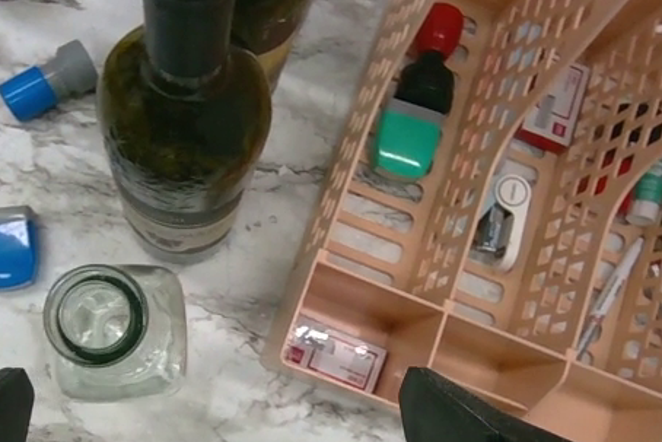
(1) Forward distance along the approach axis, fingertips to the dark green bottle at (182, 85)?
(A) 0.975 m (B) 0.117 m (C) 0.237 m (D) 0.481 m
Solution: B
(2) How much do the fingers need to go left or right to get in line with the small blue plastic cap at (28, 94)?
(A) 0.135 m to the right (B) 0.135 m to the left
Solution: B
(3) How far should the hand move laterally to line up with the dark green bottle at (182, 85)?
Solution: 0.014 m to the left
